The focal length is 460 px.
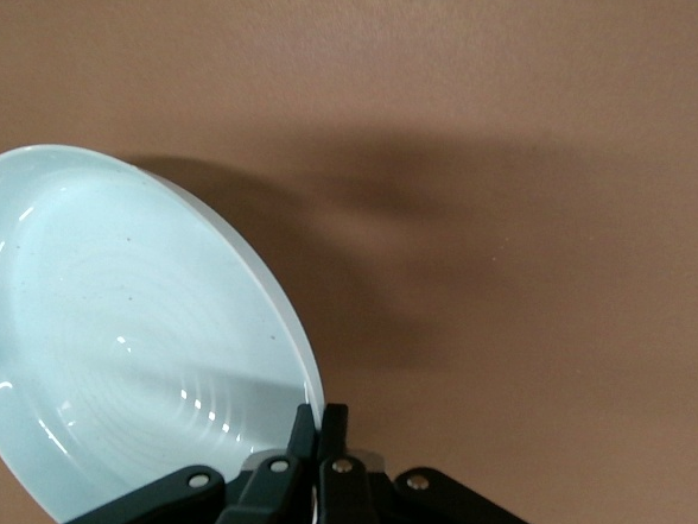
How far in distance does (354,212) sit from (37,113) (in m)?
0.148

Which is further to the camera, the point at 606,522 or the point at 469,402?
the point at 606,522

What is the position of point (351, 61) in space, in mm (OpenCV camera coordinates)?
(1, -82, 188)

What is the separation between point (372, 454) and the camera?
0.426ft

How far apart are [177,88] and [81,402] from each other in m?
0.143

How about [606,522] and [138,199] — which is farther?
[606,522]

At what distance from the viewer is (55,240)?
0.177 meters

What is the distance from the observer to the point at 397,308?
223 mm

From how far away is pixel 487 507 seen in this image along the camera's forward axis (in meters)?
0.100

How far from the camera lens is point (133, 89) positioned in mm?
199

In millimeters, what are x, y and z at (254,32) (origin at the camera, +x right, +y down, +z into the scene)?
(-38, -93, 187)

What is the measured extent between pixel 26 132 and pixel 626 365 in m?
0.306

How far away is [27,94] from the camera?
0.203 metres

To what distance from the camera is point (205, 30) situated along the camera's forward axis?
18.8cm

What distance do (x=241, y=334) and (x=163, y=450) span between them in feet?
0.241

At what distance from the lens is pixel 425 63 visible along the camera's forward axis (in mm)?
186

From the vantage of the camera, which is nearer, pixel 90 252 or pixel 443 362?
pixel 90 252

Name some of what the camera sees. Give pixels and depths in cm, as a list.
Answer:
- plate (128,336): 18.4 cm
